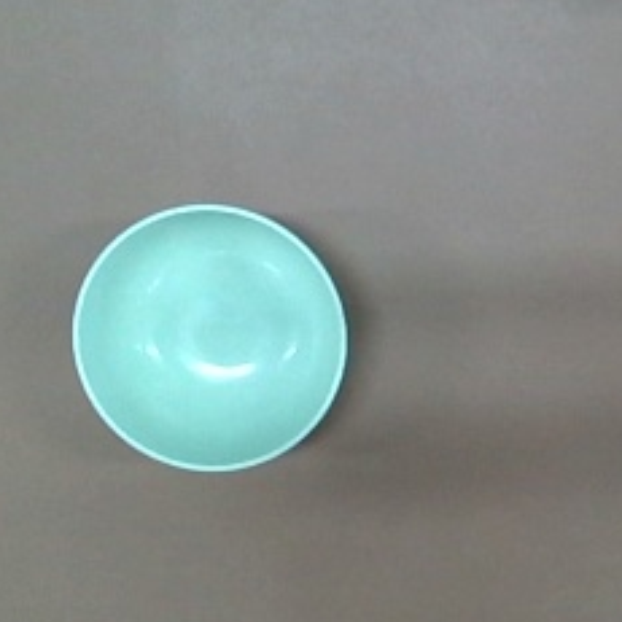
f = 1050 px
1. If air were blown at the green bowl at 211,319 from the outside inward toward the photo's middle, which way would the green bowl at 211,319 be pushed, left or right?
right
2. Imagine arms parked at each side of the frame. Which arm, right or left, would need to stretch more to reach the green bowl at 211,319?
right
